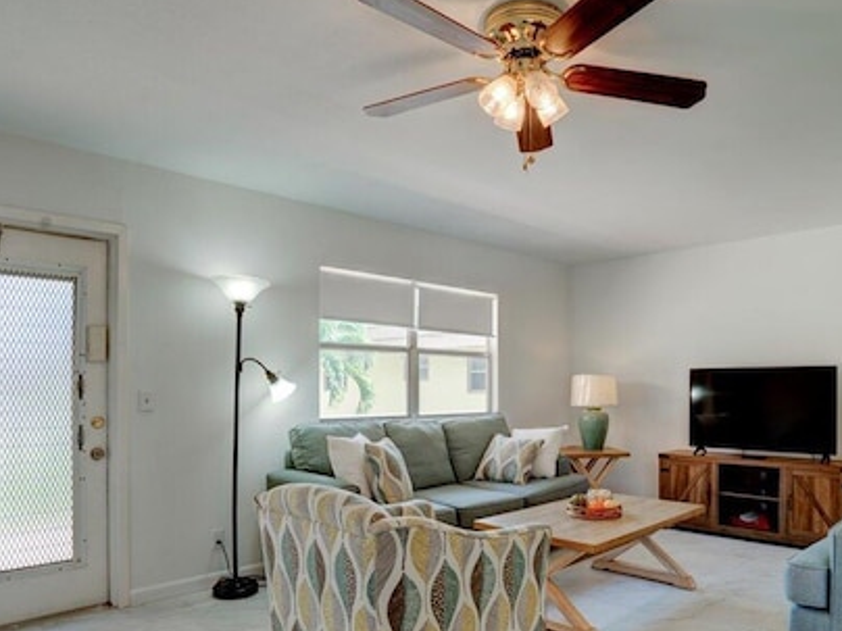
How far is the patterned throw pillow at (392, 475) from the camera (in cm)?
369.5
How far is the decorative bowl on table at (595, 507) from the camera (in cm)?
336.5
